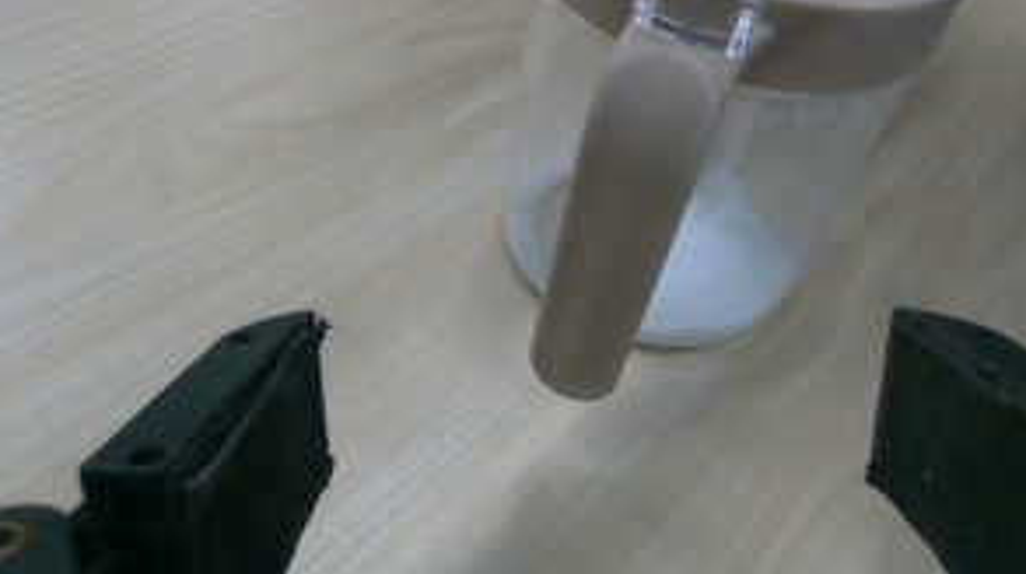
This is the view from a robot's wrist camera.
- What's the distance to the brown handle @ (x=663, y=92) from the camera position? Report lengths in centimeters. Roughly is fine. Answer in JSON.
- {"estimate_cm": 10}
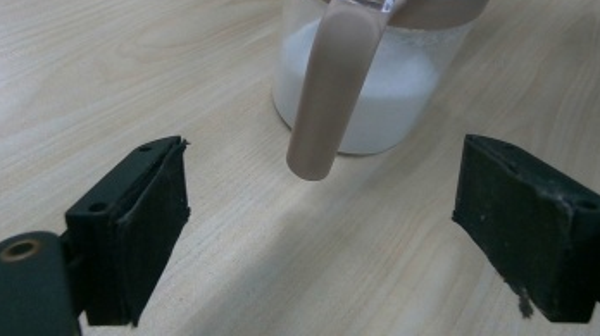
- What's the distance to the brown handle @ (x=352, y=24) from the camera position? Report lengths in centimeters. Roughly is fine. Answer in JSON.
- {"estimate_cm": 10}
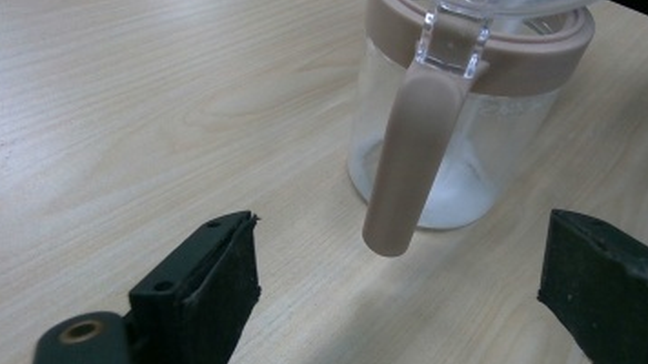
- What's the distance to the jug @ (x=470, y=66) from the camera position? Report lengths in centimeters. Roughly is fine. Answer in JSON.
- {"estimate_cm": 10}
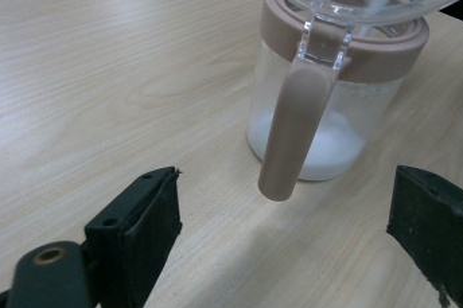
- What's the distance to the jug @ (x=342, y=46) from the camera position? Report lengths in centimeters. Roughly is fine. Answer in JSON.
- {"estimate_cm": 10}
